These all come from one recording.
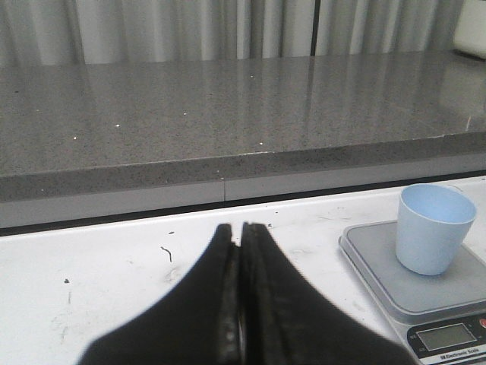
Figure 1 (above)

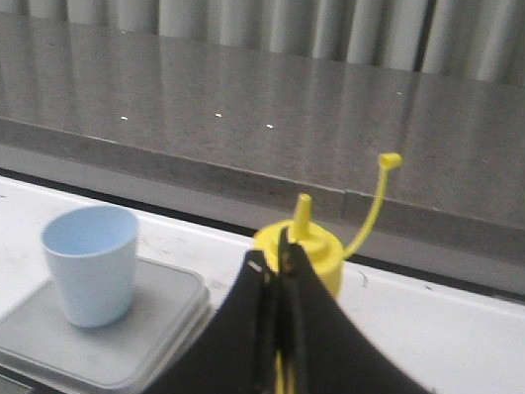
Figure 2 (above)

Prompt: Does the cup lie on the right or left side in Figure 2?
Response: left

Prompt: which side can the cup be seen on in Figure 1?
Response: right

